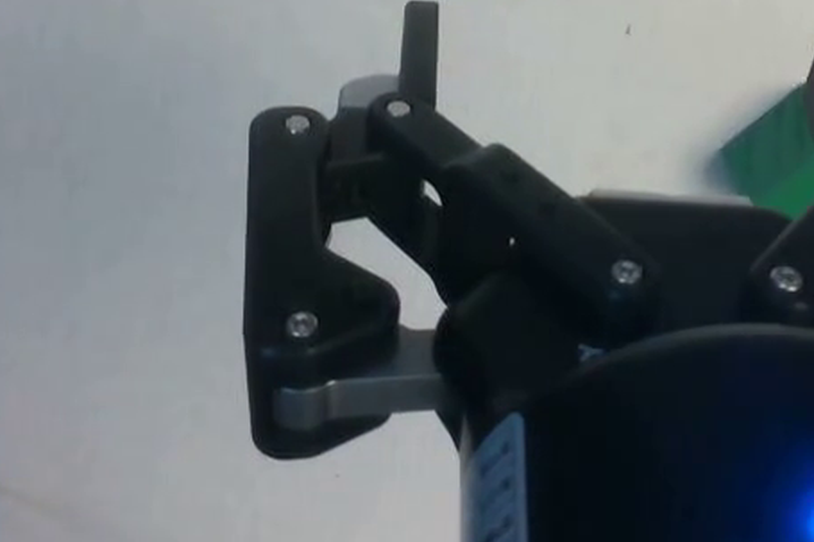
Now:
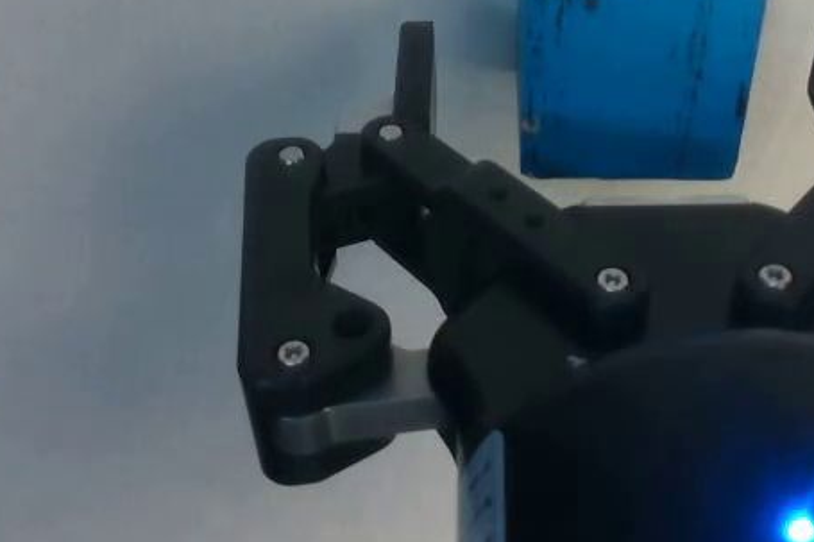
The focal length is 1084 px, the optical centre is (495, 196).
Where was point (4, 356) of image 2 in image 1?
[86, 123]
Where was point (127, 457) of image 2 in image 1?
[176, 205]
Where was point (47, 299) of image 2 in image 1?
[117, 73]
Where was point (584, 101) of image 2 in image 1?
out of view
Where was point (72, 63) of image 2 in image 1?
out of view
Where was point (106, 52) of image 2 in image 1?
out of view
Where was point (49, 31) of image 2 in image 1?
out of view
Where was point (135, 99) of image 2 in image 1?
out of view
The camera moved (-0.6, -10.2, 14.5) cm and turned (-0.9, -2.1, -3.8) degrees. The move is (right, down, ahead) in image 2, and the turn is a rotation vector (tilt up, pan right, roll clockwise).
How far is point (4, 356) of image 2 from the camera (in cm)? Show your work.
Match in image 1: (86, 123)
Lens distortion: small
With the camera's turn undone = (86, 123) rotated by (0.9, 2.1, 3.8) degrees = (136, 82)
Parallax in y = 82 - 356 = -274 px
Pixels from centre = 82 - 196 = -114 px
Depth = (focal length · move down - pixels from centre · move ahead) / parallax = (1084 · (-10.2) - (-114) · 14.5) / (-274) = (-11056.8 - (-1653)) / (-274) = -9403.8 / (-274) = 34.3 cm
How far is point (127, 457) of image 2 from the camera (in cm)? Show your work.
Match in image 1: (176, 205)
Lens distortion: small
With the camera's turn undone = (176, 205) rotated by (0.9, 2.1, 3.8) degrees = (219, 168)
Parallax in y = 168 - 457 = -289 px
Pixels from centre = 168 - 196 = -28 px
Depth = (focal length · move down - pixels from centre · move ahead) / parallax = (1084 · (-10.2) - (-28) · 14.5) / (-289) = (-11056.8 - (-406)) / (-289) = -10650.8 / (-289) = 36.9 cm
